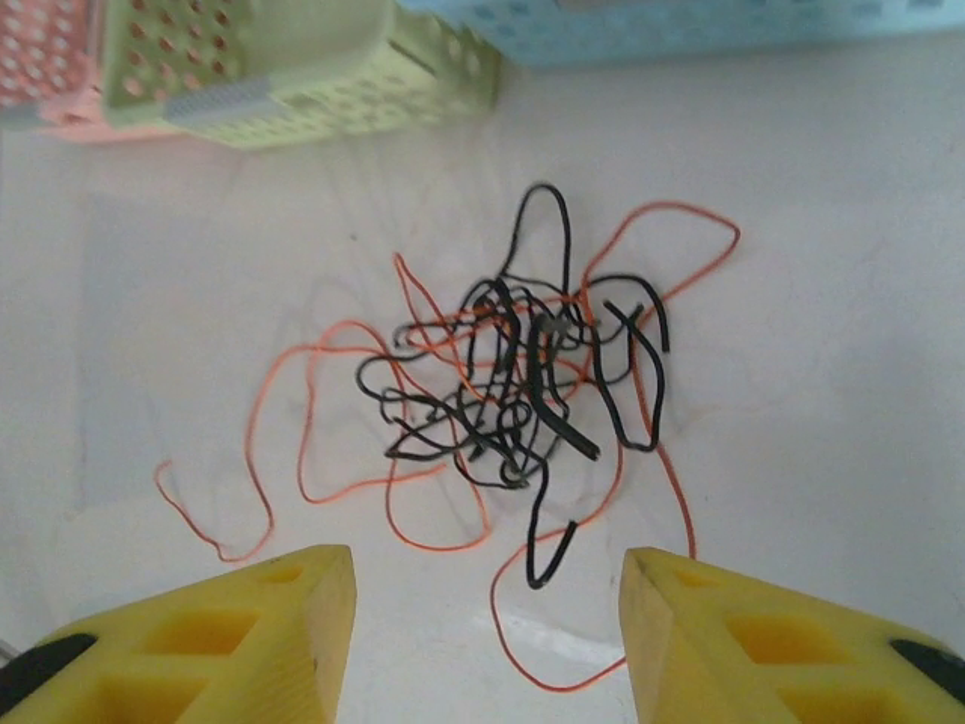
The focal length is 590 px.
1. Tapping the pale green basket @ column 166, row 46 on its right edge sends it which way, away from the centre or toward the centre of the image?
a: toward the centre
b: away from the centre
b
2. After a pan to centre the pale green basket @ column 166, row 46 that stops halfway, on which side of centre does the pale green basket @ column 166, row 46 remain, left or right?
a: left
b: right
a
